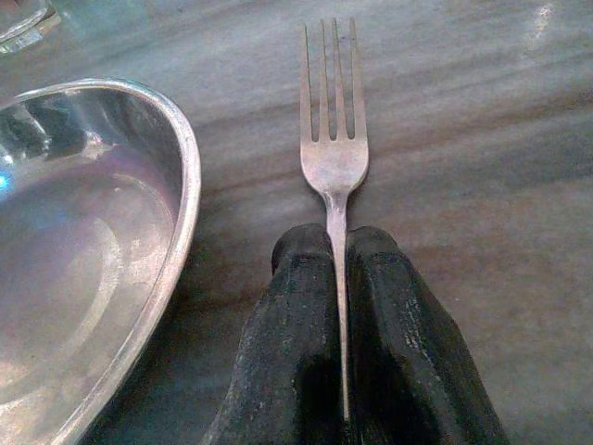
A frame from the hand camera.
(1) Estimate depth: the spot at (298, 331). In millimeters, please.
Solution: 61
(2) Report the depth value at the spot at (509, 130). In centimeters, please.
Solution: 11.2
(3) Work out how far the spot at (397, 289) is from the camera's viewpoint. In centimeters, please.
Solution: 7.2
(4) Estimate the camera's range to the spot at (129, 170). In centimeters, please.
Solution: 13.8
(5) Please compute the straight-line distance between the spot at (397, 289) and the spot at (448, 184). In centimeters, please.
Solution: 4.8
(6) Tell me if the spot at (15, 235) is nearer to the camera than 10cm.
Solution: No.
